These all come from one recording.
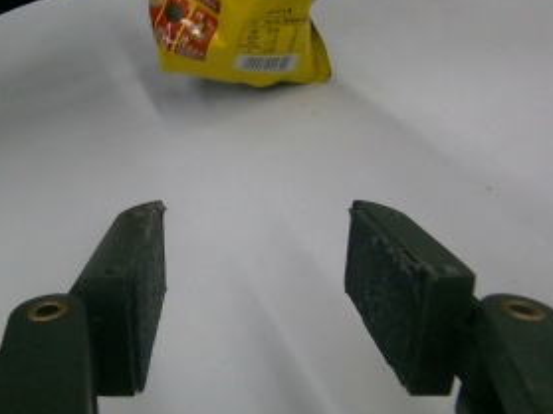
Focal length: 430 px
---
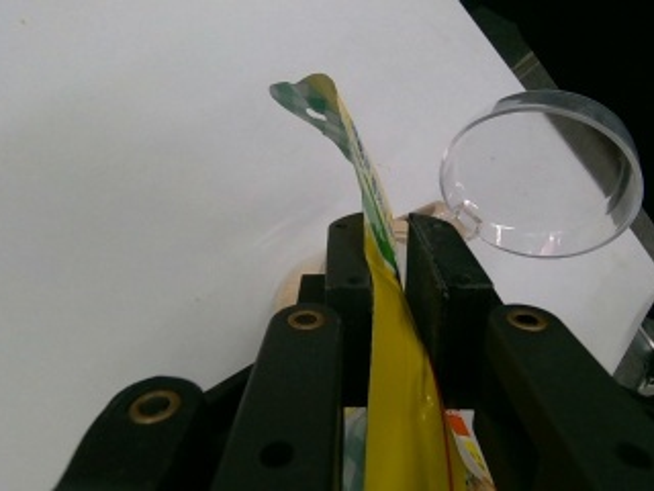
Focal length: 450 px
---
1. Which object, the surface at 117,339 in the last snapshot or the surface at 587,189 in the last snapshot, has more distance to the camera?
surface at 117,339 in the last snapshot
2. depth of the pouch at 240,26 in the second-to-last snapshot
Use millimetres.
212
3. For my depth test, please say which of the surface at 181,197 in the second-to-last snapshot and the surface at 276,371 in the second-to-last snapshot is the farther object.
surface at 181,197 in the second-to-last snapshot
